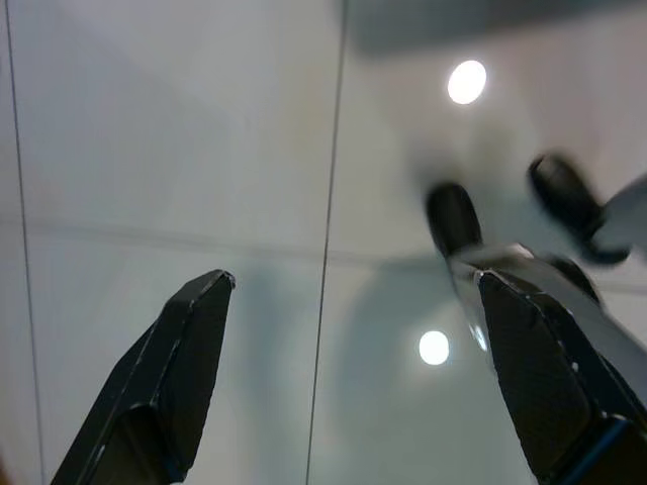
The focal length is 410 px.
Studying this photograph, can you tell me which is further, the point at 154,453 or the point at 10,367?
the point at 10,367

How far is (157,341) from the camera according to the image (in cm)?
7.6

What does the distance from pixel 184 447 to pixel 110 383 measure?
19mm

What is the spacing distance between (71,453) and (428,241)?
1.973 ft

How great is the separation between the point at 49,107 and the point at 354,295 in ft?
2.357

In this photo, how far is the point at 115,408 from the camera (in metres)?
0.065

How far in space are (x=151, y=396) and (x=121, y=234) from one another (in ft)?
2.635

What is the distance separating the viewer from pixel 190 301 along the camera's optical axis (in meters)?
0.085

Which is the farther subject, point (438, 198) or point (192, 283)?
point (438, 198)

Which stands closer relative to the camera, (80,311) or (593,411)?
(593,411)

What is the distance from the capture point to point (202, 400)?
8.7cm

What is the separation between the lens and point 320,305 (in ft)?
2.186

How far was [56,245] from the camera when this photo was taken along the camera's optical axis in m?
0.798

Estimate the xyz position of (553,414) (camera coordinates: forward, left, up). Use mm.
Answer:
(77, -43, -33)

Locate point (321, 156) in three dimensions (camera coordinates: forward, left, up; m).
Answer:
(0.638, 0.008, 0.133)

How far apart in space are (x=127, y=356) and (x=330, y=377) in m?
0.657

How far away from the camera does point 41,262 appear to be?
799 mm

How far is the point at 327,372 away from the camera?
2.274 ft

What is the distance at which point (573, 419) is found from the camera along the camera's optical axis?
7.1 cm

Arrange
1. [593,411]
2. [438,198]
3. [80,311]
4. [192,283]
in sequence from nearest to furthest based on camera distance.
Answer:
[593,411], [192,283], [438,198], [80,311]

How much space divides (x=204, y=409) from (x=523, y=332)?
0.071 m

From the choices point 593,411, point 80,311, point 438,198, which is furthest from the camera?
point 80,311

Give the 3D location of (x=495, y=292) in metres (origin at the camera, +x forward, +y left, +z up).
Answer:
(0.105, -0.043, -0.013)
